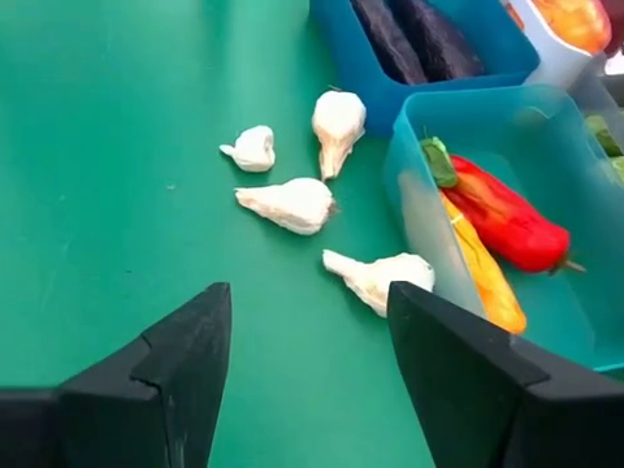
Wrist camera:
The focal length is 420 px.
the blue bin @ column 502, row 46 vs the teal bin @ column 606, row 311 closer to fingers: teal bin
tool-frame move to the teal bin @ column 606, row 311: 0.213 m to the right, 0.088 m down, 0.144 m forward
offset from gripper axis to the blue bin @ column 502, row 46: 0.180 m to the right, 0.079 m up
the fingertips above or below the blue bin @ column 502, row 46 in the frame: below
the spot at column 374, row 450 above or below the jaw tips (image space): below
